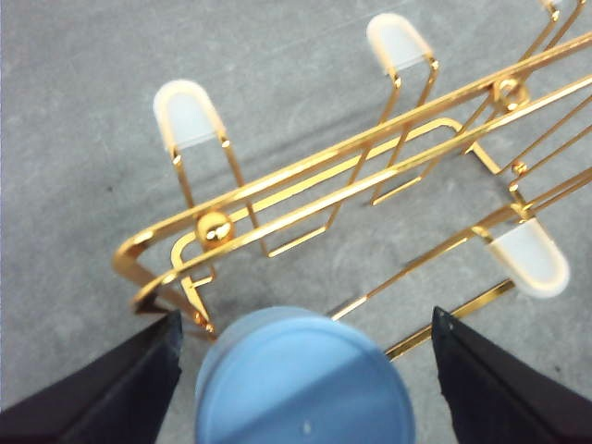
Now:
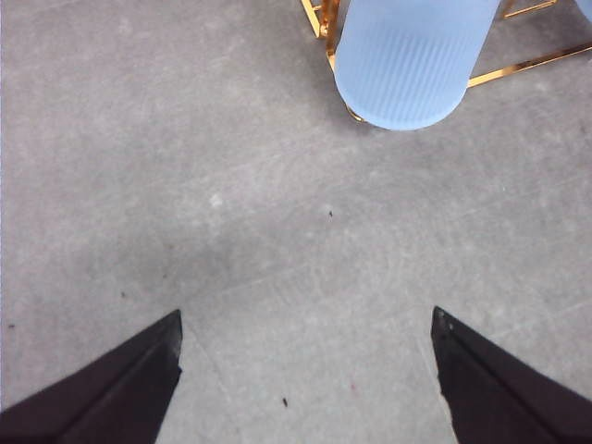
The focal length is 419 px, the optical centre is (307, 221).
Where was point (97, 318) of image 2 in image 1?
out of view
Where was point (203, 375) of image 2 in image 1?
out of view
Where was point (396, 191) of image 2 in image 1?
out of view
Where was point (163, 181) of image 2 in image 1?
out of view
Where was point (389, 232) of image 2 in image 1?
out of view
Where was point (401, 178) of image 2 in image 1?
out of view
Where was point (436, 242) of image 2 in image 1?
out of view
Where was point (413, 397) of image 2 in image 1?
out of view
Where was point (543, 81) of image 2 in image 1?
hidden
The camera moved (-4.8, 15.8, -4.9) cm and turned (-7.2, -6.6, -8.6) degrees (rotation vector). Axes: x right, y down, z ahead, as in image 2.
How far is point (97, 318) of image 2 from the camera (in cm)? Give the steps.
Match in image 1: out of view, so can't triangulate
Depth by eye ~ 27.3 cm
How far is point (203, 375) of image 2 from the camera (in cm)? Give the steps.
Match in image 1: out of view, so can't triangulate
Depth by eye ~ 26.6 cm
